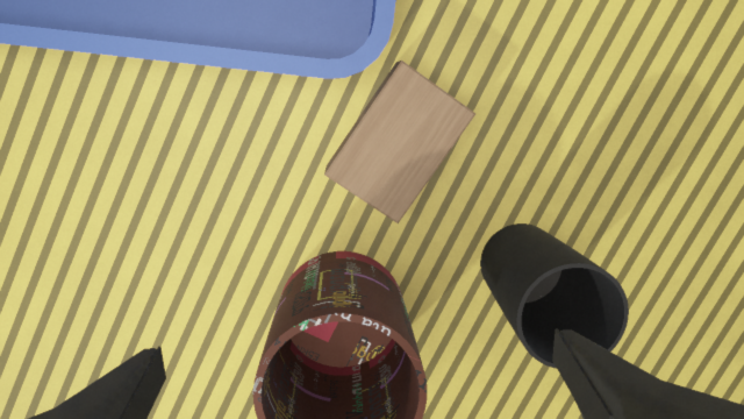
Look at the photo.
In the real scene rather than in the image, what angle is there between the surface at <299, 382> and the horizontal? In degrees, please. 89°
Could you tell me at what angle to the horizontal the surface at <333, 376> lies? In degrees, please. 89°
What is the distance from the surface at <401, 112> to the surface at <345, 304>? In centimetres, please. 6.7 cm
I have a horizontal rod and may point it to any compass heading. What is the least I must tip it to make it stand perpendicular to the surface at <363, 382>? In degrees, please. 1°
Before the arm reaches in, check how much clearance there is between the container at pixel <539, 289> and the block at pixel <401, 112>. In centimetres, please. 3.7 cm
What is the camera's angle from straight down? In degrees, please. 13°
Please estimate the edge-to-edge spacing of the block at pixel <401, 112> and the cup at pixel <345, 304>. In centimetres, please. 2.1 cm
